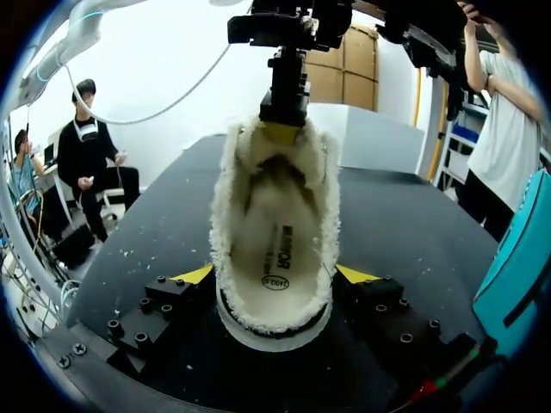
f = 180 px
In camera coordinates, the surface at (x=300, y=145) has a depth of 0.121 m.
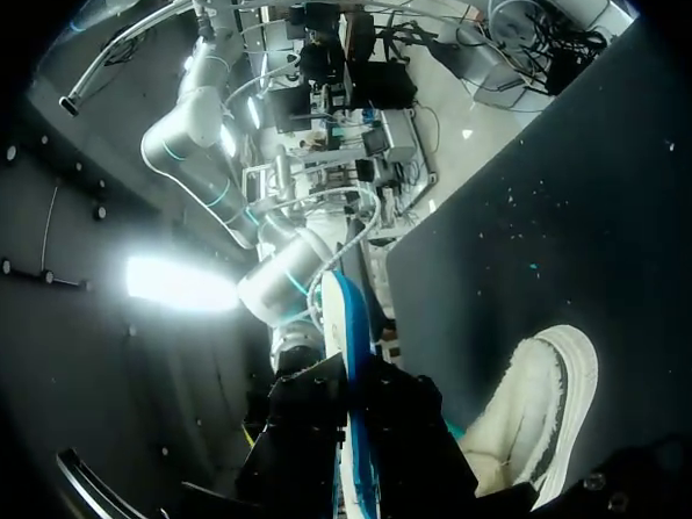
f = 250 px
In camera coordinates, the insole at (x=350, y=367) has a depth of 0.097 m.
